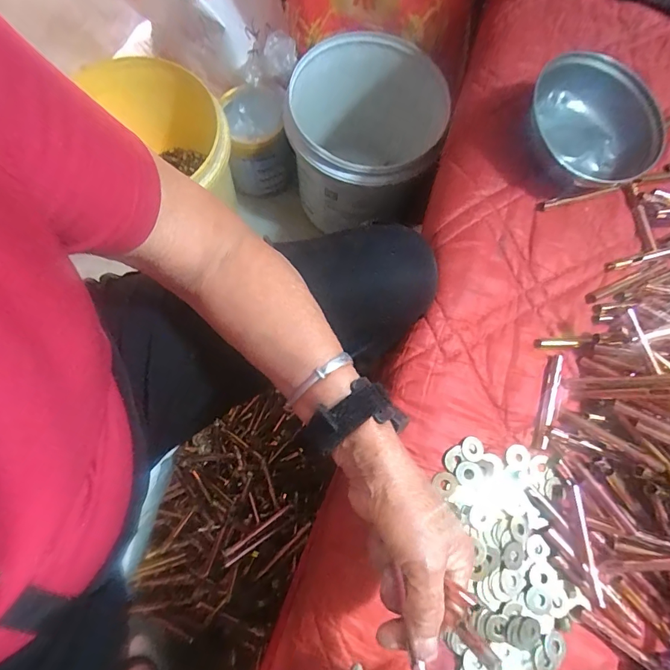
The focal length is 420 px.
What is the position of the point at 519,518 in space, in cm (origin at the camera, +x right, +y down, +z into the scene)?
(15.8, 15.7, 35.6)

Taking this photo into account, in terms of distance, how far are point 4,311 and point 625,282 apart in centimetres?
49.5

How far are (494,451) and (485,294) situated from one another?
145mm

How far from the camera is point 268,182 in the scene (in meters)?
0.838

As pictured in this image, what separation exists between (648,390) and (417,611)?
26.4cm

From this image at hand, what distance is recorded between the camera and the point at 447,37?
33.92 inches

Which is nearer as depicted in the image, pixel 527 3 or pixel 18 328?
pixel 18 328

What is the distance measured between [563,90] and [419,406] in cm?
36.3

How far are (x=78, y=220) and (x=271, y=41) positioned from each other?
718 millimetres

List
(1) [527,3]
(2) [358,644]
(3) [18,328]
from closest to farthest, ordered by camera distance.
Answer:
(3) [18,328] < (2) [358,644] < (1) [527,3]

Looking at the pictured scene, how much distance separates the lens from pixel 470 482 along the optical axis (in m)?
0.357

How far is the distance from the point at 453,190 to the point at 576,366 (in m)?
0.213

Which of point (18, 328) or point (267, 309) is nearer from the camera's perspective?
point (18, 328)

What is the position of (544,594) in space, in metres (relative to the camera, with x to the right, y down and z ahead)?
(0.173, 0.214, 0.343)

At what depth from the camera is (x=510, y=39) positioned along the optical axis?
0.509 metres

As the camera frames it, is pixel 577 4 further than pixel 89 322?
Yes

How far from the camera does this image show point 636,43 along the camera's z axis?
0.495 m

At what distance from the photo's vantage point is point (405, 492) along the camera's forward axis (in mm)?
262

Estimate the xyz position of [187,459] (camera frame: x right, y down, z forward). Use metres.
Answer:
(-0.227, 0.192, 0.640)

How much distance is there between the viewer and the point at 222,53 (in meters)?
0.828

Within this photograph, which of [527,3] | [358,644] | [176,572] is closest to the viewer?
[358,644]

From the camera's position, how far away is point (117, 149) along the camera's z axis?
230mm

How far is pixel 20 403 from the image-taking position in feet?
0.770
